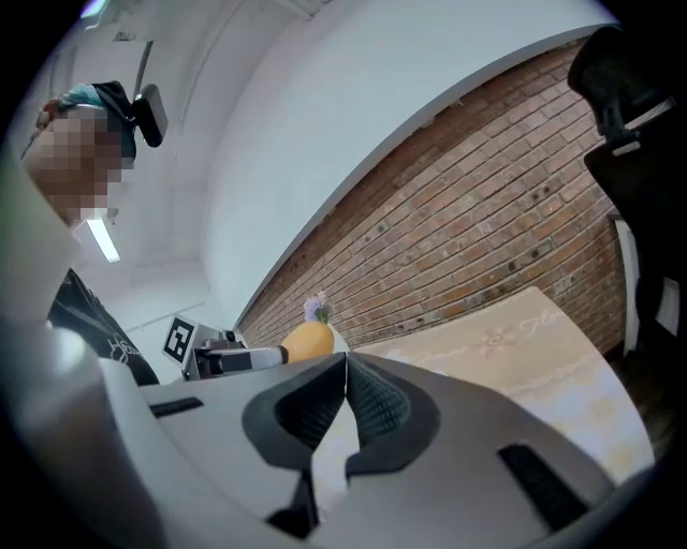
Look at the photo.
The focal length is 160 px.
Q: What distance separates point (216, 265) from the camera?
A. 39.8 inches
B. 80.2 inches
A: B
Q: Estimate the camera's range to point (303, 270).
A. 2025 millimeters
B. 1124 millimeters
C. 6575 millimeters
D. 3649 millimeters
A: B
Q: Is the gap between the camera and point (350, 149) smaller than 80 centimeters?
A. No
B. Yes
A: B
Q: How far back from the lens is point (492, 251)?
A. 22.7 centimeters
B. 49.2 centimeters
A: B
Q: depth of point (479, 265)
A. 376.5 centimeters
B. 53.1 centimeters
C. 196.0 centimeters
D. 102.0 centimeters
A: B
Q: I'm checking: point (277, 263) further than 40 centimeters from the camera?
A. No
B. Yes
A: B
